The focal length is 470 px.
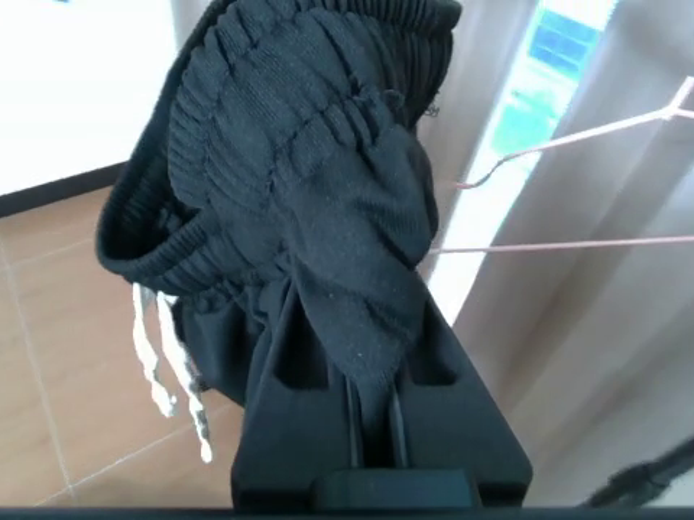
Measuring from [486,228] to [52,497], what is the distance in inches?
42.67

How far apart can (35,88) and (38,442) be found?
1.030 m

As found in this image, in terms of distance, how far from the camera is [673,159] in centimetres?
53.4

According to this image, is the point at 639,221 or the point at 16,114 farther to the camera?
the point at 16,114

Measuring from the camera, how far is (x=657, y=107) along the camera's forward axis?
0.541 meters

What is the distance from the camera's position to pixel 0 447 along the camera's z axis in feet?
3.386

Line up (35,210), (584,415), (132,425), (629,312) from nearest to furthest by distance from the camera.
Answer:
1. (629,312)
2. (584,415)
3. (132,425)
4. (35,210)

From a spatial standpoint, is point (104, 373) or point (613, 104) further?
point (104, 373)

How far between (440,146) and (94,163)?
4.377 ft

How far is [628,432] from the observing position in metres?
0.734

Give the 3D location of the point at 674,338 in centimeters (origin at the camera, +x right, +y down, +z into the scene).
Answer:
(43.1, 10.4, 64.1)

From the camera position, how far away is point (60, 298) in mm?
1337

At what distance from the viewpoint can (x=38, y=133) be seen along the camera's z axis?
4.749 feet

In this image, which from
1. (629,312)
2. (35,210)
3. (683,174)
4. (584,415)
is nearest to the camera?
(683,174)

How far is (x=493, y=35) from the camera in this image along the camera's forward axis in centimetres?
66.1

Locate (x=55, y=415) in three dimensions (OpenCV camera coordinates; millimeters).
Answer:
(-725, 388, 1108)

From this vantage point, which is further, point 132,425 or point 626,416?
point 132,425

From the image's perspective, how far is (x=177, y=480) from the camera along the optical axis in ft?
3.531

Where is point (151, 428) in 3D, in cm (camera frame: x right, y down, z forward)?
(-49.6, 42.7, 114.7)

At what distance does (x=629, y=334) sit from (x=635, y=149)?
0.842ft

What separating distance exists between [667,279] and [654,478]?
26.2cm

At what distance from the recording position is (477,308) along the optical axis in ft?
2.765

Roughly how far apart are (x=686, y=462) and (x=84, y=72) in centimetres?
166.7
